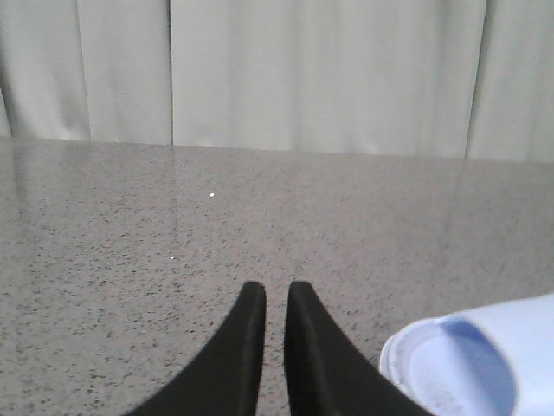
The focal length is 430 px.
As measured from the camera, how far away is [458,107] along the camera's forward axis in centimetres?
60.5

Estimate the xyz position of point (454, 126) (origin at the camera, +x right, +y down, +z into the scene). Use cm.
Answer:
(25.4, -9.2, 61.6)

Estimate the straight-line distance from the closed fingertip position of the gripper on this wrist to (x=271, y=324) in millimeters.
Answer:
152

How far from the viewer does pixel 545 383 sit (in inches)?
6.55

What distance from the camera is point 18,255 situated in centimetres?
32.0

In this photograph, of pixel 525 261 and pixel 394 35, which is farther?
pixel 394 35

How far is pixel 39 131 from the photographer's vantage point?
61.1cm

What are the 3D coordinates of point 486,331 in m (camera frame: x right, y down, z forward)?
(0.096, 0.065, 0.198)

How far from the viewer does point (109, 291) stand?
11.12 inches

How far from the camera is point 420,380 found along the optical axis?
195 millimetres

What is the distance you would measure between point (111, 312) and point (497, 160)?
570 millimetres

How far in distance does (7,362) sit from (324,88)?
19.42 inches

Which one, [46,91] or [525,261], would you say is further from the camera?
[46,91]

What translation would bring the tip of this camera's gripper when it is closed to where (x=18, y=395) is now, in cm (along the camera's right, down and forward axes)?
(-12.1, 6.3, 8.5)

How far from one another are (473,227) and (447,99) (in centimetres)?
26.0

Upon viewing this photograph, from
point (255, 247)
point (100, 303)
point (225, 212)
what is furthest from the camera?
point (225, 212)

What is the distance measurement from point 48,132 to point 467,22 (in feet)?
1.937

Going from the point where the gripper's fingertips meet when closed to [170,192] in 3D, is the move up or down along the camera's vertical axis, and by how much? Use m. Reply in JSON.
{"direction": "up", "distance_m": 0.031}

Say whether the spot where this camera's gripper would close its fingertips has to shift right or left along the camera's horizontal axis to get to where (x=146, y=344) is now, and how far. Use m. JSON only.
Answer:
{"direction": "left", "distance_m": 0.072}

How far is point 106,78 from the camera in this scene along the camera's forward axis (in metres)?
0.584

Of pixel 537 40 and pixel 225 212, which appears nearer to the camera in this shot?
pixel 225 212

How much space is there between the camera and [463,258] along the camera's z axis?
35.1 centimetres

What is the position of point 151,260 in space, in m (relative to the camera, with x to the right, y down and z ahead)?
(-0.095, 0.053, 0.323)

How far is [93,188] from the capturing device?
1.488ft

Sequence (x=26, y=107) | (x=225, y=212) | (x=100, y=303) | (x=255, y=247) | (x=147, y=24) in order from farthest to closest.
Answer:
(x=26, y=107)
(x=147, y=24)
(x=225, y=212)
(x=255, y=247)
(x=100, y=303)

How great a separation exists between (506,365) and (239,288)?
165 millimetres

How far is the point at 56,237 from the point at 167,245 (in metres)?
0.092
